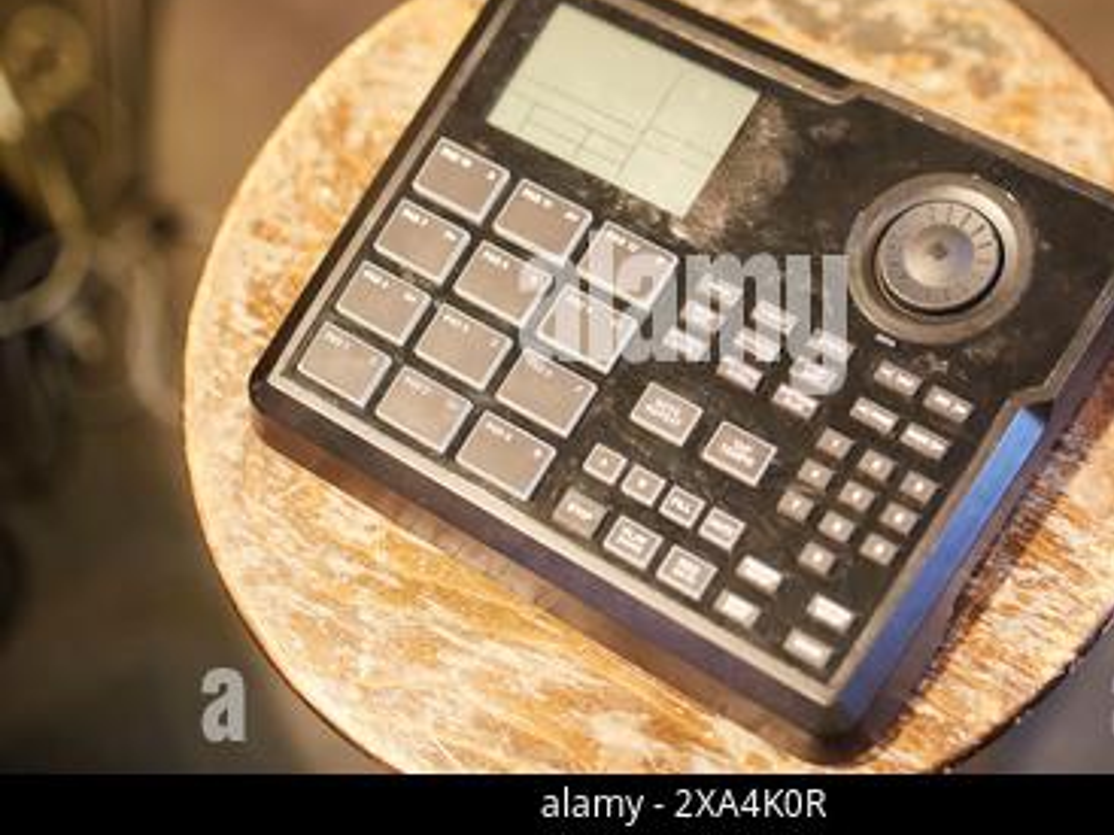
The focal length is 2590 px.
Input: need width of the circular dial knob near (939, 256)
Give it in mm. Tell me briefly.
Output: Best guess: 42 mm.
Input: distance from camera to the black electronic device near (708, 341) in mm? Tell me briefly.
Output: About 862 mm from the camera.
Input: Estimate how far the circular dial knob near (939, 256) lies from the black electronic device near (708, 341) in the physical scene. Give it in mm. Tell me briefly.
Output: About 82 mm, straight-line.
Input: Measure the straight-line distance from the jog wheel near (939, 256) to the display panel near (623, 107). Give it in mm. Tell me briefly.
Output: 123 mm
